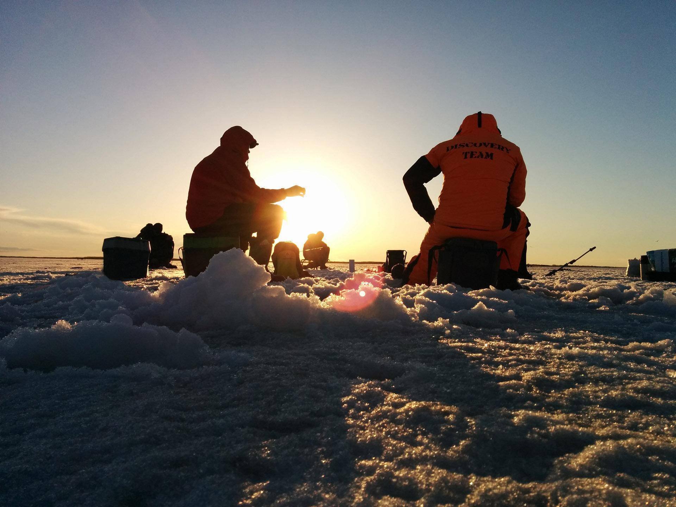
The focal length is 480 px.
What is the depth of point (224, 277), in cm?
169.4
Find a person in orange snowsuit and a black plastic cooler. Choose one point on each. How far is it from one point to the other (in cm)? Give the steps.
Person in orange snowsuit: at (473, 198), depth ≈ 268.1 cm
Black plastic cooler: at (126, 258), depth ≈ 390.4 cm
Offset across the image ≈ 249.2 cm
Depth offset = 390.4 - 268.1 = 122.3 cm
Total distance = sqrt(offset across the image^2 + depth offset^2) = sqrt(249.2^2 + 122.3^2) = 277.6 cm
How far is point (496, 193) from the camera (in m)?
2.681
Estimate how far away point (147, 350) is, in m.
1.263
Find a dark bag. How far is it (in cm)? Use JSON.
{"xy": [466, 263], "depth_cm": 264.5}
